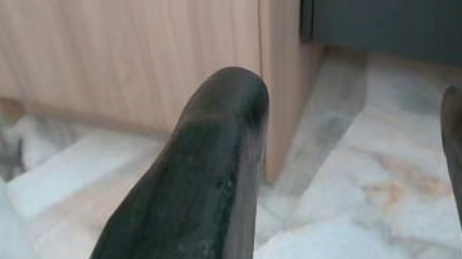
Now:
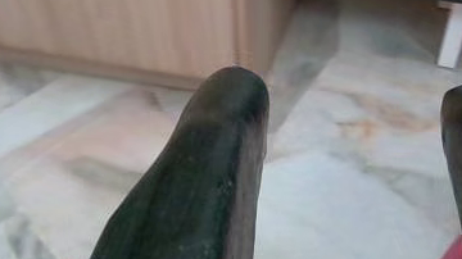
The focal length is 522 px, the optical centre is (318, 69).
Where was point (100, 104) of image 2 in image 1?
[130, 162]
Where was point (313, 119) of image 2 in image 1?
[338, 183]
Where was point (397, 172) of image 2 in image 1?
[421, 244]
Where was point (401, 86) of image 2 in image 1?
[428, 147]
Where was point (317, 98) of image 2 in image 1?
[342, 159]
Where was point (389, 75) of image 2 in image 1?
[416, 134]
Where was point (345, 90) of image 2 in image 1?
[371, 151]
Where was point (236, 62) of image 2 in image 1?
hidden
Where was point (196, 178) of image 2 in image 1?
on the gripper
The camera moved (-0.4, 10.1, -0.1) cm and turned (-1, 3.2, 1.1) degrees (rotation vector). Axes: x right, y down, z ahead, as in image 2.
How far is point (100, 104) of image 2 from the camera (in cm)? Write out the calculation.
Same point in image 1: (130, 162)
Lens distortion: small
Without the rotation = (130, 162) rotated by (1, -3.2, -1.1) degrees = (99, 159)
Parallax in y = 159 - 104 = 55 px
Pixels from centre = 159 - 69 = 90 px
Depth = (focal length × move down - pixels from centre × move ahead) / parallax = (522 × 10.1 - 90 × (-0.1)) / 55 = (5272.2 - (-9)) / 55 = 5281.2 / 55 = 96.0 cm
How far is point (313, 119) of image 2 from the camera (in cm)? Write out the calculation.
Same point in image 1: (338, 183)
Lens distortion: small
Without the rotation = (338, 183) rotated by (1, -3.2, -1.1) degrees = (311, 173)
Parallax in y = 173 - 119 = 54 px
Pixels from centre = 173 - 69 = 104 px
Depth = (focal length × move down - pixels from centre × move ahead) / parallax = (522 × 10.1 - 104 × (-0.1)) / 54 = (5272.2 - (-10.4)) / 54 = 5282.6 / 54 = 97.8 cm
